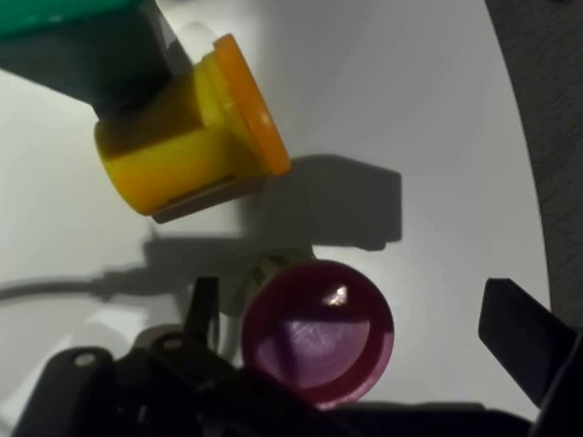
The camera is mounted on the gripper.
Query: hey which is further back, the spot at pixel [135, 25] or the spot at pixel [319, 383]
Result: The spot at pixel [319, 383]
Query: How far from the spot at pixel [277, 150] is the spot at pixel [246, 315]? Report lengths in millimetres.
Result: 57 mm
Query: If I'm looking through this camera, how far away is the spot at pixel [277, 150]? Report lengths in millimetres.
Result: 161 mm
